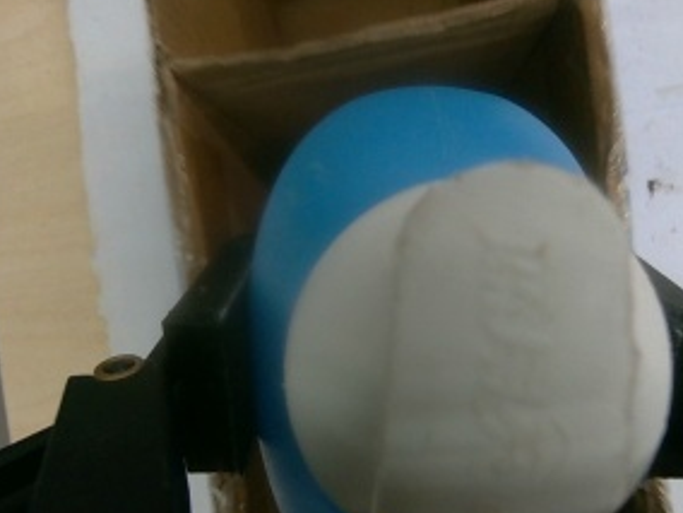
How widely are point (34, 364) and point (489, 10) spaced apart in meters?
0.325

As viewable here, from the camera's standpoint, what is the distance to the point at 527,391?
0.058m

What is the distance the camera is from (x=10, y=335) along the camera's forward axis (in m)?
0.326

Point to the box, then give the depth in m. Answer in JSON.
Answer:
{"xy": [364, 34], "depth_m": 0.116}

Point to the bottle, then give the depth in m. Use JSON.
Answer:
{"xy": [460, 360], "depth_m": 0.059}

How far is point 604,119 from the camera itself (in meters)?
0.109

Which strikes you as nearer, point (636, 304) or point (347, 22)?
point (636, 304)

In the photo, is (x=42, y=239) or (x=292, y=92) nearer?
(x=292, y=92)

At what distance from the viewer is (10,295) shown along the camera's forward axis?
0.325m

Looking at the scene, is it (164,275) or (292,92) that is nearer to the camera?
(292,92)

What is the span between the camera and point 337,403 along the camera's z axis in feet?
0.207

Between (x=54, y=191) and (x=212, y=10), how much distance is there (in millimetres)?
208

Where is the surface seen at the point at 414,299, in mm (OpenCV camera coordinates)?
(9, 5, 61)

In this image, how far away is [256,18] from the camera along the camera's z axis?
22.3 cm

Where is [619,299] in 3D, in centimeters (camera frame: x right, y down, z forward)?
(3.3, 0.5, 6.0)

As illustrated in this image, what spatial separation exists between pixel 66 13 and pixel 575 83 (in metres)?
0.314

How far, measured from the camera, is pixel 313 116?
0.511 feet

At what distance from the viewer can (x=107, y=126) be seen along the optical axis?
12.03 inches
